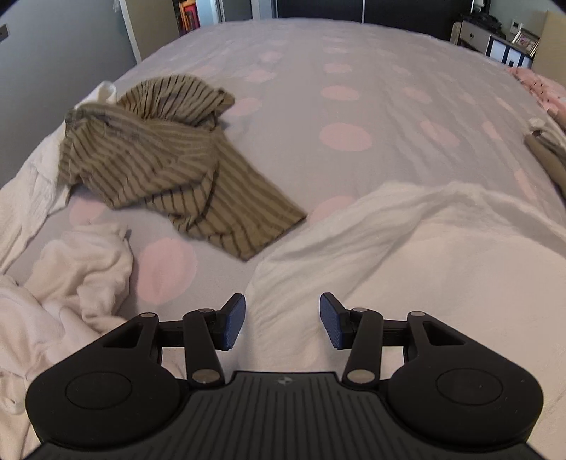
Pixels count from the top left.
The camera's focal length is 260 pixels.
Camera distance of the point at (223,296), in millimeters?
213 millimeters
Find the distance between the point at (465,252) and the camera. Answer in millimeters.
230 millimeters
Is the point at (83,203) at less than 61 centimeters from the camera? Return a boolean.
true
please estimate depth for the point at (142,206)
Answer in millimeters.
271 millimeters
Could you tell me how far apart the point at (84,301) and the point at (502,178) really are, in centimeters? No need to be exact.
53 centimeters
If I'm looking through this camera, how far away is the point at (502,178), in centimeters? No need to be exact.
30 centimeters
